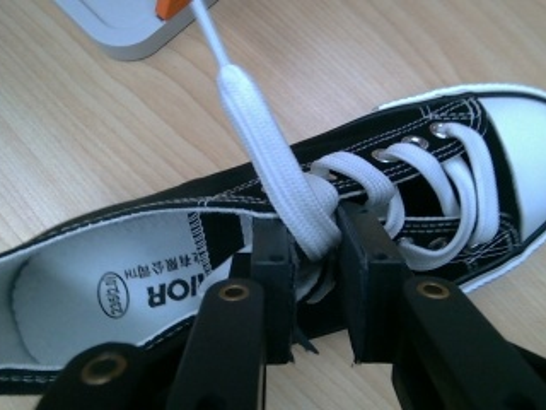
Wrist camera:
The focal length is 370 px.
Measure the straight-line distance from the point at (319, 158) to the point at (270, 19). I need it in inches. 4.6
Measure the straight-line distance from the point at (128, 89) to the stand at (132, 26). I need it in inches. 1.2
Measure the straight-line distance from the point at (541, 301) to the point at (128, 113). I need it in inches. 9.1
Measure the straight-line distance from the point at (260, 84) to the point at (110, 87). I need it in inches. 3.1
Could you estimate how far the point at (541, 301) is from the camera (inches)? 7.3
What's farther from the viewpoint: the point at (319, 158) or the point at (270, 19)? point at (270, 19)
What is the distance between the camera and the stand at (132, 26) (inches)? 7.4
